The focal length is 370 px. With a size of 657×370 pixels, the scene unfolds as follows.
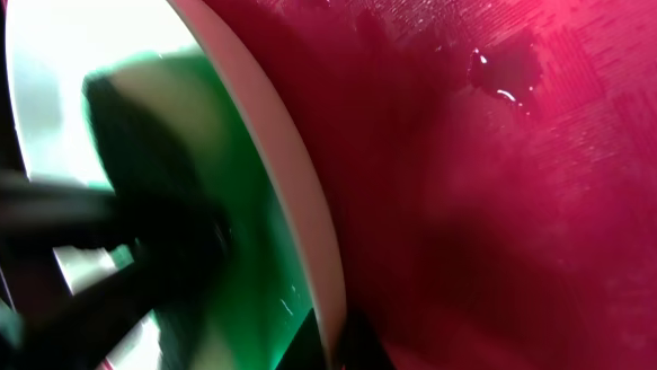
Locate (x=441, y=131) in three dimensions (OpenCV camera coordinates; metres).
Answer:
(0.021, -0.010, 0.068)

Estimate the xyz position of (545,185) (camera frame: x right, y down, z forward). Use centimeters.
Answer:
(3.6, 0.0, 6.0)

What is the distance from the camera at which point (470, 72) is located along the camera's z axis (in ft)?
0.20

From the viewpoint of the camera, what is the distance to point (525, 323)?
68 millimetres

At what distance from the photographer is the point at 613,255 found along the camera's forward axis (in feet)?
0.18

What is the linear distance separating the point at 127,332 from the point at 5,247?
3.6 cm

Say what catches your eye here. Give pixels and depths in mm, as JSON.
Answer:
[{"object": "tray floor", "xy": [520, 214], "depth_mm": 63}]

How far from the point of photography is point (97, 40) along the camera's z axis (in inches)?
5.01

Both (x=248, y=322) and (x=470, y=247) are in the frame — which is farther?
(x=248, y=322)

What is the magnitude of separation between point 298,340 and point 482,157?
50 millimetres

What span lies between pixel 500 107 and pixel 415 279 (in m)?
0.04

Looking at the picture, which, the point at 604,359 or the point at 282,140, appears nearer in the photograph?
the point at 604,359

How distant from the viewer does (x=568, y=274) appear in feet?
0.20

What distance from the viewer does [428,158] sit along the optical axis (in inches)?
2.82

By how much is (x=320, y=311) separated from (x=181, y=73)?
7.6cm

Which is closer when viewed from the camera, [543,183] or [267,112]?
[543,183]

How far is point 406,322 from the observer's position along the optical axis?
0.09 meters

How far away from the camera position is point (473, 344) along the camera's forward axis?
0.08 m
